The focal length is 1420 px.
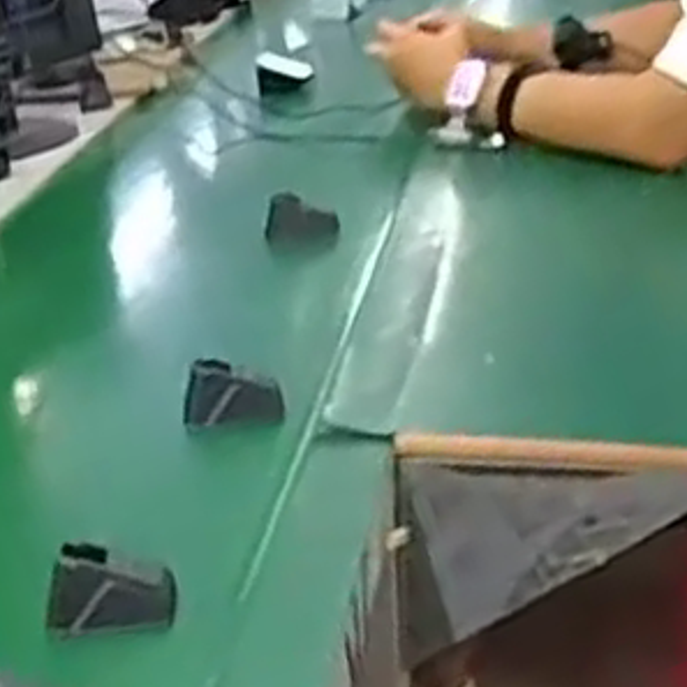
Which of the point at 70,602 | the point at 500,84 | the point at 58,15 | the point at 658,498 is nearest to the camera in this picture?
the point at 70,602

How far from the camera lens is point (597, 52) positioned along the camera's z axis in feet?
5.620

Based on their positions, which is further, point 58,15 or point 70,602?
point 58,15

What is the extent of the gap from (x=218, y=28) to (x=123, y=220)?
1.870ft

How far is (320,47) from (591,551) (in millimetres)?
1504

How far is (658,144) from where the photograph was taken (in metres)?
1.436

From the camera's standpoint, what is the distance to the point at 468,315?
158.2 cm

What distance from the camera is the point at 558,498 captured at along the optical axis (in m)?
0.924

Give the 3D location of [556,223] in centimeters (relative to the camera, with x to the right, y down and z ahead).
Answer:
(22.2, -12.6, 151.8)

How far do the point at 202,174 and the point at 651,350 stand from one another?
576mm

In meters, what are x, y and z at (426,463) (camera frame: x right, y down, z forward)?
(0.054, 0.078, 0.923)

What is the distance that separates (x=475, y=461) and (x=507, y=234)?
655 mm

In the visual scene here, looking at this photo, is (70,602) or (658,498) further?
(658,498)

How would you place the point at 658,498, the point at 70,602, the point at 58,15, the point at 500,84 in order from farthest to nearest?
the point at 58,15 > the point at 500,84 > the point at 658,498 > the point at 70,602

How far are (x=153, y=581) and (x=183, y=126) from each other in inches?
42.10

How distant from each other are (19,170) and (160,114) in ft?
0.742

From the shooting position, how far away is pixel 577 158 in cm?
148.6

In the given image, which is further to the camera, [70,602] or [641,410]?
[641,410]

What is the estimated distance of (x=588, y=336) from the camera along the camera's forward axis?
1.562 metres

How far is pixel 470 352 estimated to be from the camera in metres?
1.590

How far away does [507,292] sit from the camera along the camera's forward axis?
1564 mm

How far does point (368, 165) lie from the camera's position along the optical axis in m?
1.513

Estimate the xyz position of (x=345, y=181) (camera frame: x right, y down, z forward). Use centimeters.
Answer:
(0.2, -17.1, 151.5)
